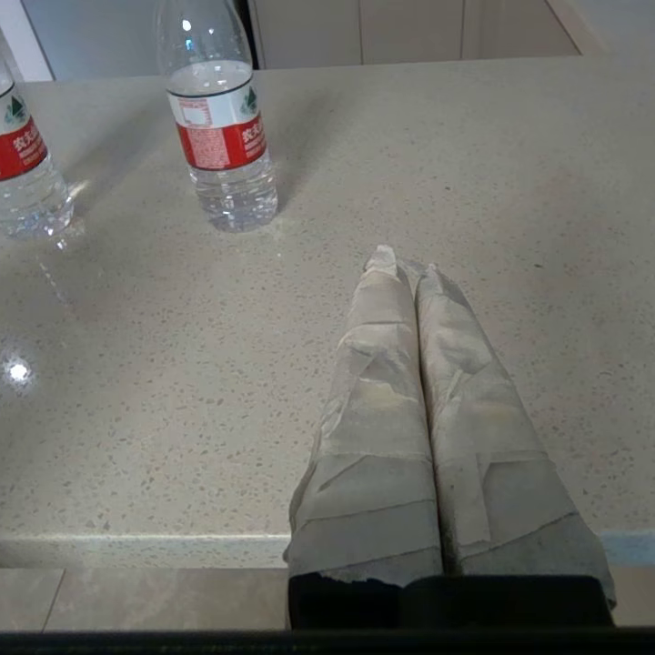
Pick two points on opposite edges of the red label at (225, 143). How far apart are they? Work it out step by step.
True size ~ 6.0 cm
Edges: (183, 149), (265, 139)
Size in the image = sqrt((265 - 183)**2 + (149 - 139)**2) = 83 px
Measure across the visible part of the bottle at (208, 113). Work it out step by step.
True size ~ 5.8 cm
Edges: (175, 120), (257, 105)
Size in the image = sqrt((257 - 175)**2 + (120 - 105)**2) = 83 px
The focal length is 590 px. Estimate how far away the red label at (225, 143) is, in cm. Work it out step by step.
Distance from the camera = focal length * true size / size in the image = 590 * 6.0 / 83 = 42.7 cm
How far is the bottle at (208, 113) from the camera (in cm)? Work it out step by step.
Distance from the camera = focal length * true size / size in the image = 590 * 5.8 / 83 = 41.2 cm
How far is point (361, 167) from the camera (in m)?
0.536
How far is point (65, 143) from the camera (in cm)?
60.8
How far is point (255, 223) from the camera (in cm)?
47.7
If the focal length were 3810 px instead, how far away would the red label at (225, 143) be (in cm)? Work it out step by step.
Distance from the camera = focal length * true size / size in the image = 3810 * 6.0 / 83 = 275.4 cm
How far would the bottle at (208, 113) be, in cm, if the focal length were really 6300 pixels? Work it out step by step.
Distance from the camera = focal length * true size / size in the image = 6300 * 5.8 / 83 = 440.2 cm
